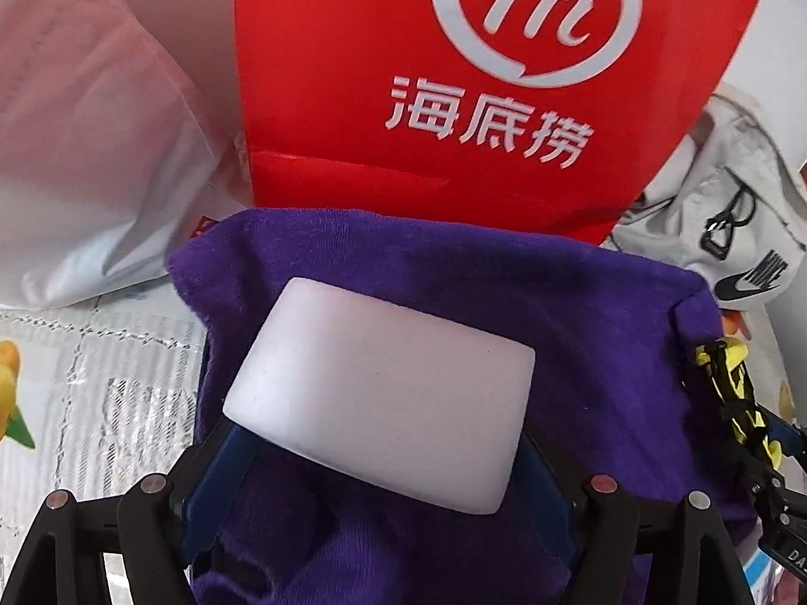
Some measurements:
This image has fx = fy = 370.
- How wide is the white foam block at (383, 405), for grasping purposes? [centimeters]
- ~4.6 centimeters
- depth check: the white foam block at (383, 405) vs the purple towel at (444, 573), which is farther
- the purple towel
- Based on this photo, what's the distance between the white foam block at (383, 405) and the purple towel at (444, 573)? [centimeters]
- ~9.7 centimeters
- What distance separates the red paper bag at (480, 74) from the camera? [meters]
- ~0.120 meters
